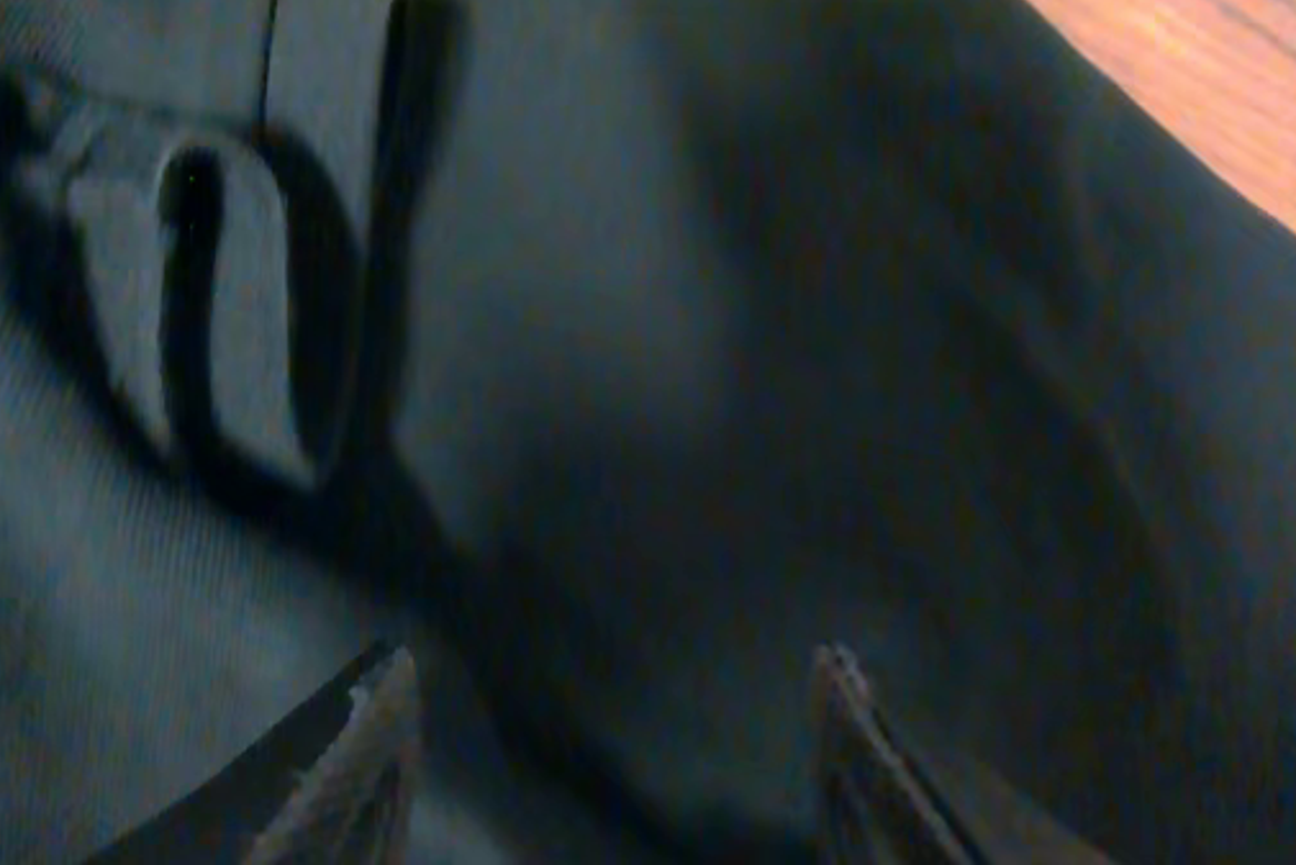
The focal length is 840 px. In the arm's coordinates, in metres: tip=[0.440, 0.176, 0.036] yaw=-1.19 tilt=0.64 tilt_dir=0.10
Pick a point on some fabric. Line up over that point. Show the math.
Fabric: at (853, 363)
Where the gripper would land: (556, 655)
Offset right in the image ≈ 0.057 m
Offset up in the image ≈ 0.054 m
Image right, in the arm's axes = (cos(yaw), sin(yaw)) = (cos(-1.19), sin(-1.19)) = (0.372, -0.928)
Image up, in the arm's axes = (-sin(yaw), cos(yaw)) = (0.928, 0.372)
Move = offset right · image right + offset up · image up = 0.057 · (0.372, -0.928) + 0.054 · (0.928, 0.372) = (0.071, -0.033) m
Target = tip + move = (0.440, 0.176) + (0.071, -0.033) = (0.511, 0.143) m
Distance to move = √(0.071² + (-0.033)²) = 0.078 m
Lined up to begin with (within 0.02 m)? 0.078 ≥ 0.02, so no
